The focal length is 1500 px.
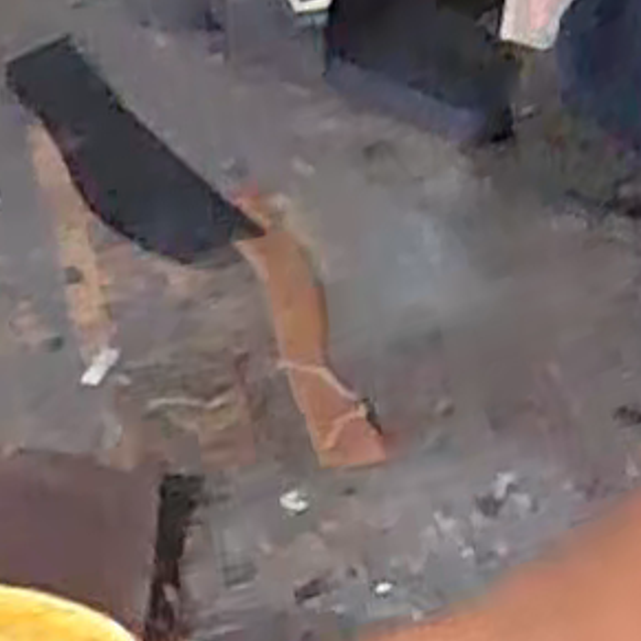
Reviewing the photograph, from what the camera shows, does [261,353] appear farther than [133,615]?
Yes

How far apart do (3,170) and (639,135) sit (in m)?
0.401

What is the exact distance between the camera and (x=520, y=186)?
0.966m

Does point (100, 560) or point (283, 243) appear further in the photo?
point (283, 243)

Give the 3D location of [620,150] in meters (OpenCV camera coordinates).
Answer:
(0.185, -0.104, 0.952)

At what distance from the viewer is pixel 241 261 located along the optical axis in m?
0.922

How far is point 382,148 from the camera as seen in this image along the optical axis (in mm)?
1003

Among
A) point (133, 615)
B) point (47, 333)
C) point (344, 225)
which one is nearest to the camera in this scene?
point (133, 615)

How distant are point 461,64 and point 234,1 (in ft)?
0.534

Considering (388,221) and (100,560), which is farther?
(388,221)

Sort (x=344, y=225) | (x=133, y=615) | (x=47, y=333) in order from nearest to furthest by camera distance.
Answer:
(x=133, y=615), (x=47, y=333), (x=344, y=225)

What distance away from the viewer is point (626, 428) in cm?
83.5

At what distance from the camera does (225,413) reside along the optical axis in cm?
82.9

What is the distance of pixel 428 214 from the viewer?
3.130ft

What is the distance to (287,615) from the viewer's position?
2.428 ft

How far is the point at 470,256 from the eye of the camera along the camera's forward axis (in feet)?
3.055

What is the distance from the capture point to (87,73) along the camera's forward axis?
1.021m

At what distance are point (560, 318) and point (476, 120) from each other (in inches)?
6.96

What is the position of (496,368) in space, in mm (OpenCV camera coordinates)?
(102, 29, 877)

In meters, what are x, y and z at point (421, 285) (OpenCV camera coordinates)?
(0.061, -0.021, 0.918)

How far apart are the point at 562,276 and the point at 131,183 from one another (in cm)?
27.6

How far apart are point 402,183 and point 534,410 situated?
195 mm

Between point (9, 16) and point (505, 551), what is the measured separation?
545 mm
